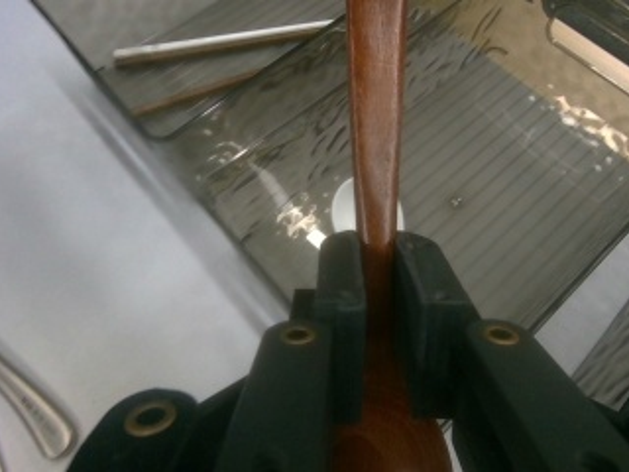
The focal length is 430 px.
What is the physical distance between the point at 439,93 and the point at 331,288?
27.8cm

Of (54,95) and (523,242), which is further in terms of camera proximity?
(54,95)

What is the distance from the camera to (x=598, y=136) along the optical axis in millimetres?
290

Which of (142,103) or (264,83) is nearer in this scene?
(264,83)

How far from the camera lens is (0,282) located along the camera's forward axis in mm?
279

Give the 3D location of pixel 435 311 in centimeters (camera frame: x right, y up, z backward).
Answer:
(2.0, -1.3, -7.0)

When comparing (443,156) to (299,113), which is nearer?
(299,113)

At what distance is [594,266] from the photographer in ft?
0.820

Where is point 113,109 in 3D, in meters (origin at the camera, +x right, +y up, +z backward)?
(-0.150, 0.095, -0.326)

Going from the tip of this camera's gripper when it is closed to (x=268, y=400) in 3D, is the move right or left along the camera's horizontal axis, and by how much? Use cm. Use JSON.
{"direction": "left", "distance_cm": 2.1}

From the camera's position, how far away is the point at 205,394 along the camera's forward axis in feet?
0.804

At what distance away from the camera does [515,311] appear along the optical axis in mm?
248

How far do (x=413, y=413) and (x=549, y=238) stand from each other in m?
0.233

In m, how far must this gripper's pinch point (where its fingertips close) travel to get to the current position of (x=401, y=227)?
0.167

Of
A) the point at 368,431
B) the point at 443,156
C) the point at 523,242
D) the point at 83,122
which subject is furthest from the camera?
the point at 83,122

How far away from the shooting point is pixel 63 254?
0.284 metres

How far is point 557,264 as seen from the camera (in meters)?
0.258

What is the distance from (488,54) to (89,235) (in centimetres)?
31.7

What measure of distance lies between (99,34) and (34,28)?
0.282 feet

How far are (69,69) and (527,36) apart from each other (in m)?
0.348

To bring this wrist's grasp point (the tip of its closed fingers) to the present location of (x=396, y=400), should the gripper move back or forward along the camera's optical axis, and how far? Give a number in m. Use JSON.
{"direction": "back", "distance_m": 0.025}

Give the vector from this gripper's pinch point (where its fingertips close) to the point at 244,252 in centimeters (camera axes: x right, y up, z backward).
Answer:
(-5.9, -0.4, -16.3)

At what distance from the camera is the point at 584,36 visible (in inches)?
10.72

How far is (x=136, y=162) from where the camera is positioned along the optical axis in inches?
12.09

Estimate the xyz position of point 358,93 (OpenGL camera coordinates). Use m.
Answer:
(0.009, 0.029, -0.087)

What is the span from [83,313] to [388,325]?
0.239 m

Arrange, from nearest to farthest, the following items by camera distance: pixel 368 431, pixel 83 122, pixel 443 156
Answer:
pixel 368 431 < pixel 443 156 < pixel 83 122
